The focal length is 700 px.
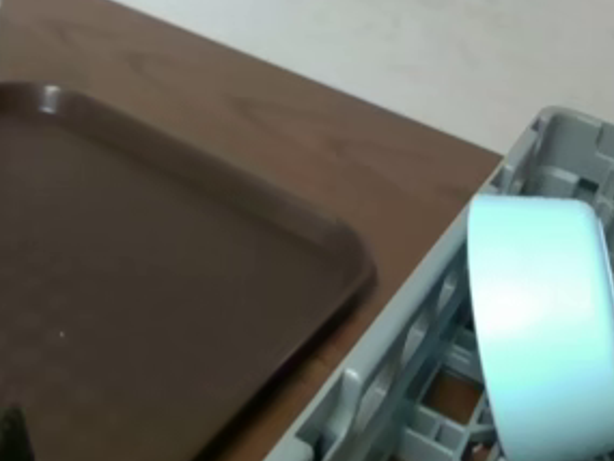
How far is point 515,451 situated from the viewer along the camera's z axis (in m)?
0.240

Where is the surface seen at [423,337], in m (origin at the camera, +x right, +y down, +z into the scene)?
(0.047, 0.042, 0.277)

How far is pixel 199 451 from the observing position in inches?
11.54

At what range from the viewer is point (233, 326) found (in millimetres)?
363

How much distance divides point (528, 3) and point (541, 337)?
15.58 inches

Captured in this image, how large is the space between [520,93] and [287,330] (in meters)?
0.332

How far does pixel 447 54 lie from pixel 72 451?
444 mm

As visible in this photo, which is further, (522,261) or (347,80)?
(347,80)

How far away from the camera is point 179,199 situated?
452 mm

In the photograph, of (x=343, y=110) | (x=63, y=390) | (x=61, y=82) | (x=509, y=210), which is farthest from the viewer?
(x=343, y=110)

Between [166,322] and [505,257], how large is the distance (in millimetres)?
183

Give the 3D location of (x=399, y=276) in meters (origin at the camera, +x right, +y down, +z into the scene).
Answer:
(0.058, 0.028, 0.428)

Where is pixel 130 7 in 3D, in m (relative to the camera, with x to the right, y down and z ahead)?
(-0.177, -0.229, 0.735)

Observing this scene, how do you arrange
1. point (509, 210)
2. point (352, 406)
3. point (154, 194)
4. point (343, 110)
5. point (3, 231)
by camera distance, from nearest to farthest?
point (352, 406)
point (509, 210)
point (3, 231)
point (154, 194)
point (343, 110)

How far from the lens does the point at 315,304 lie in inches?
15.33

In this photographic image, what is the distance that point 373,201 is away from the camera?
50.0 cm

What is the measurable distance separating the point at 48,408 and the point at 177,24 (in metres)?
0.499

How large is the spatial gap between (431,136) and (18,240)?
1.169ft

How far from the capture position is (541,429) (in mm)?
237

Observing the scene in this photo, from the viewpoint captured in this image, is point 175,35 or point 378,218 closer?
point 378,218

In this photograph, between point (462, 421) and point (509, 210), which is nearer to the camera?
point (509, 210)

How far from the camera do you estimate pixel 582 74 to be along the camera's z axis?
0.548 m

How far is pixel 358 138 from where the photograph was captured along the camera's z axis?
1.909ft
